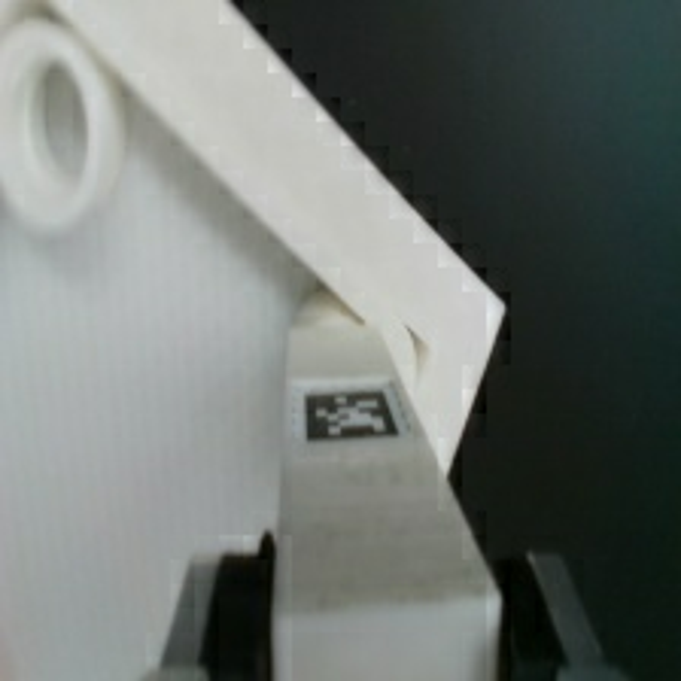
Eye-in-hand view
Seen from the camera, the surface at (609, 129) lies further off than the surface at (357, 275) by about 3.0 centimeters.
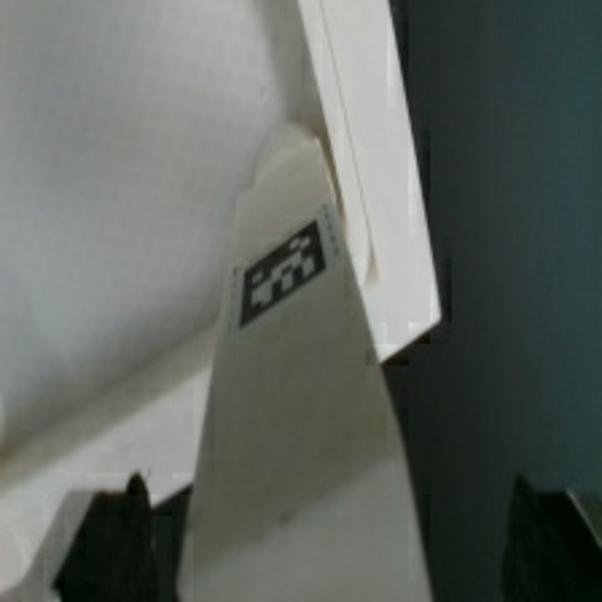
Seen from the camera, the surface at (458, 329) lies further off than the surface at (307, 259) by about 9.9 centimeters.
